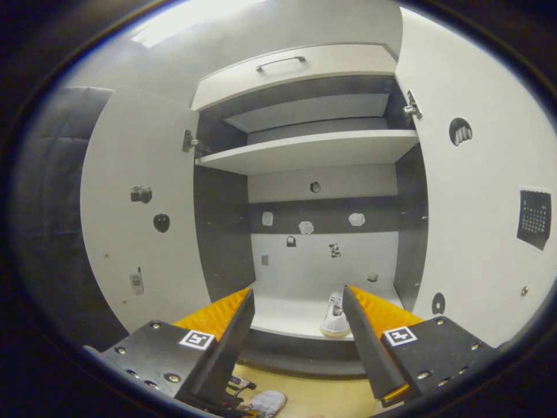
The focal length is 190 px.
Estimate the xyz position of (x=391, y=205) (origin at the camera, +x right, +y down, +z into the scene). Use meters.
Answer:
(0.330, -0.013, 0.471)

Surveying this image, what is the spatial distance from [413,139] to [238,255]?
55.8cm

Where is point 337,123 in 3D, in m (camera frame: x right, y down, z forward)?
(0.177, -0.307, 0.504)

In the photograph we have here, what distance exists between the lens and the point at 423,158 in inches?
8.46

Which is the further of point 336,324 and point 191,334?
point 336,324

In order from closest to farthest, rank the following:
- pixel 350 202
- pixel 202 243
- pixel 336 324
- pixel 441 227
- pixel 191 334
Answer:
pixel 191 334, pixel 441 227, pixel 336 324, pixel 202 243, pixel 350 202

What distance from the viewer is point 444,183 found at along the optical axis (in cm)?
16.2

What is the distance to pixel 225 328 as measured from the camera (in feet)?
0.270

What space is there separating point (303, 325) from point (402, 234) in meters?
0.372

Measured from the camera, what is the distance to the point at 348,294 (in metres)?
0.124

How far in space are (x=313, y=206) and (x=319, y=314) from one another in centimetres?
35.5

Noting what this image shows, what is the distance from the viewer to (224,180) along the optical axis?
50.3cm

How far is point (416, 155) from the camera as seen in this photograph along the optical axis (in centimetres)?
27.5

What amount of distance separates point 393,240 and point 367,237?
0.278 feet

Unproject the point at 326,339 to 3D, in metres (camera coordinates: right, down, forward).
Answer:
(0.096, 0.325, 0.300)

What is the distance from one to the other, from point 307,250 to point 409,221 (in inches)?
12.64

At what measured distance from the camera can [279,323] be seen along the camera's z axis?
364 mm

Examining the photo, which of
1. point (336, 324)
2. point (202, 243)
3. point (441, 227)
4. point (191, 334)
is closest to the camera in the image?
point (191, 334)

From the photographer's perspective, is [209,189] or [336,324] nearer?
[336,324]

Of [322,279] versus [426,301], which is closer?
[426,301]

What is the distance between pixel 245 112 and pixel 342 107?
263 millimetres

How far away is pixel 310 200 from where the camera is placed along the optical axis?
1.846ft

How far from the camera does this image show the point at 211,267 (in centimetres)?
41.9
